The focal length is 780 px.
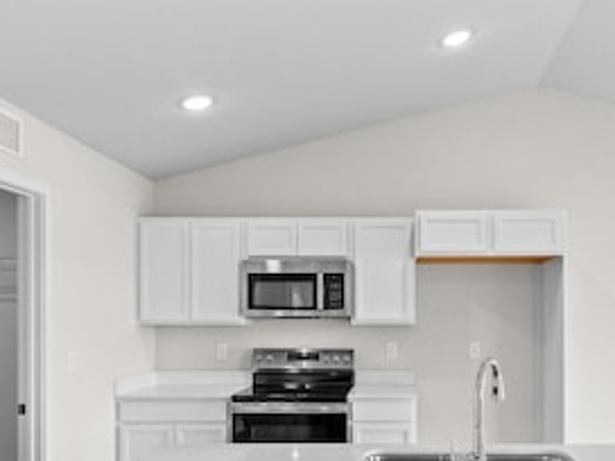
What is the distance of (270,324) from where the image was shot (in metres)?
5.45

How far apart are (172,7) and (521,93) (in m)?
2.94

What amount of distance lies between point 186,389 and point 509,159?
2638mm

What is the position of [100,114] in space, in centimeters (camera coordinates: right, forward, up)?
(-98, 426, 56)

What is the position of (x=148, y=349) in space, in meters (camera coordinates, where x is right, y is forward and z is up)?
(-1.03, 5.48, -0.81)

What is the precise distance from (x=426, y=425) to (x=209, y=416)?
1.48m

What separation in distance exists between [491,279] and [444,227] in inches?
27.7

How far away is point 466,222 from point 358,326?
111 centimetres

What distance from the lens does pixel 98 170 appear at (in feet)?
16.0

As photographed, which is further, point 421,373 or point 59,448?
point 421,373

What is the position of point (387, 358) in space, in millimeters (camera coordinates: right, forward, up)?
(547, 5304, -871)

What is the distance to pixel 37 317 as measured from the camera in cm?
412

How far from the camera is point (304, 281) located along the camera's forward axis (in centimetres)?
511

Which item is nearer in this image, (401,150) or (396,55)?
(396,55)

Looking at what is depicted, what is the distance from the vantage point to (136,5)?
3197 mm

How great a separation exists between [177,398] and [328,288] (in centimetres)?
113

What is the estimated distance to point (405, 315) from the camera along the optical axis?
500cm

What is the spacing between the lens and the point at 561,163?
5.30 meters

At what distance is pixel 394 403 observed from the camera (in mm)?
4623

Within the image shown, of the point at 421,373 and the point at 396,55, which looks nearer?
the point at 396,55

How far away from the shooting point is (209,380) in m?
5.43
